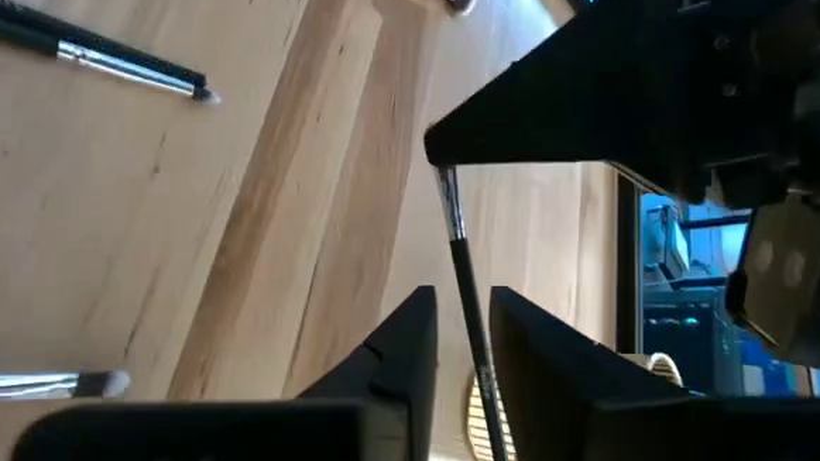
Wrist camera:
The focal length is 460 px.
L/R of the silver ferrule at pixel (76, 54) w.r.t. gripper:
left
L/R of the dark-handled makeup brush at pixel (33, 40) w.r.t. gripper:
left
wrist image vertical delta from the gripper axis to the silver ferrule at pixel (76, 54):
5.6 centimeters up
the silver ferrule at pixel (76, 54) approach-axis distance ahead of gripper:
6.0 centimeters
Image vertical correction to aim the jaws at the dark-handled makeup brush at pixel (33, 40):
up
